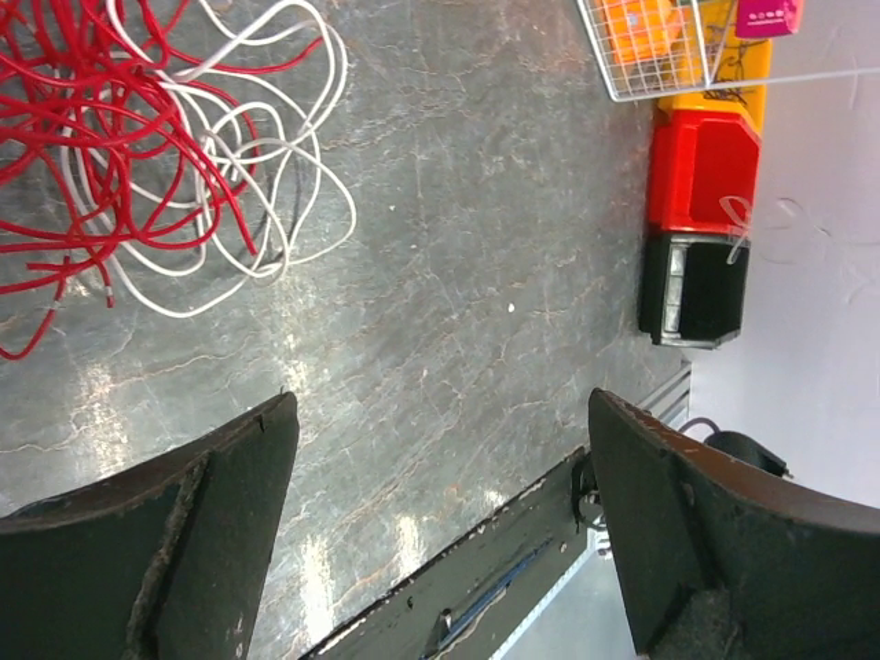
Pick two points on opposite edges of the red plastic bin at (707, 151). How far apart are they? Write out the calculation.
True size ≈ 11.9 cm
Edges: (700, 232), (708, 112)
Apparent size = √((708 - 700)² + (232 - 112)²) = 120 px
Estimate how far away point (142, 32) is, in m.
0.177
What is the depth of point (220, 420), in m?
0.216
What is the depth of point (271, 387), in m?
0.233
